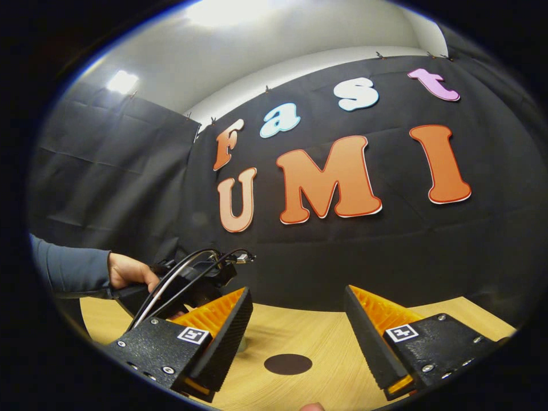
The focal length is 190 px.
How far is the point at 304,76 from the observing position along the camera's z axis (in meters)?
0.795

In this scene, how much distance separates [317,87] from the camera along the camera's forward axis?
2.332 feet

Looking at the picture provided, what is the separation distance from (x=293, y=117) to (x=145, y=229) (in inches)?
40.79

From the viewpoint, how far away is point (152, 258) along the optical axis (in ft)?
2.823

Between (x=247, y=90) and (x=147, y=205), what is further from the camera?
(x=247, y=90)

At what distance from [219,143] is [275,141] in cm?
48.3

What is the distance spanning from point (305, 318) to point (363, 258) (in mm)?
293

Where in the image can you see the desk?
(327, 354)

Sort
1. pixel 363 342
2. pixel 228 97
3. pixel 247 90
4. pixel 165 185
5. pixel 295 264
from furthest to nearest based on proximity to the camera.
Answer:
pixel 228 97
pixel 247 90
pixel 165 185
pixel 295 264
pixel 363 342

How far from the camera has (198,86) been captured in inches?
58.96

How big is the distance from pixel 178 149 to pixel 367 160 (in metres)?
1.156

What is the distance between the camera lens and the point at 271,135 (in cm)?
79.6

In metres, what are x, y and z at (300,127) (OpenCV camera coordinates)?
(0.103, -0.377, 0.703)

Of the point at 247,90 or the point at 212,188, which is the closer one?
the point at 212,188

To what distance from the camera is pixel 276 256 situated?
67.6 cm

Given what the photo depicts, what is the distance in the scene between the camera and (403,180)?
0.435m

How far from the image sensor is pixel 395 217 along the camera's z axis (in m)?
0.441

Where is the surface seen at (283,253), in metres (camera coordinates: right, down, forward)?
(0.034, 0.203, 0.658)
